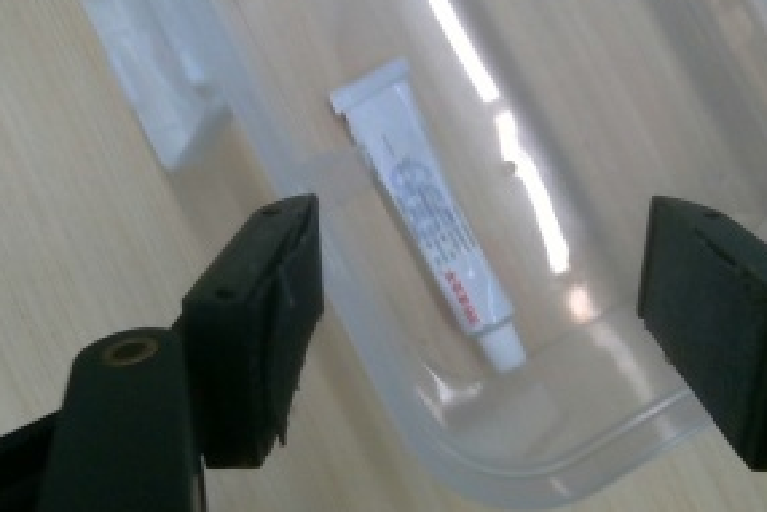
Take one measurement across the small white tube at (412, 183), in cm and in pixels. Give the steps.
True size ≈ 12.1 cm
Endpoints: (366, 76), (483, 349)
Apparent size = √((483 - 366)² + (349 - 76)²) = 297 px
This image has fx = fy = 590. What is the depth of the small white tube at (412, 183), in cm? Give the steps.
Depth = focal length · true size / apparent size = 590 · 12.1 / 297 = 24.0 cm
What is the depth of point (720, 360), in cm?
8.1
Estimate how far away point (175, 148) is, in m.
0.183
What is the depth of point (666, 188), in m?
0.249
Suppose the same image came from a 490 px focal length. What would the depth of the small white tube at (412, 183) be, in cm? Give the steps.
Depth = focal length · true size / apparent size = 490 · 12.1 / 297 = 20.0 cm
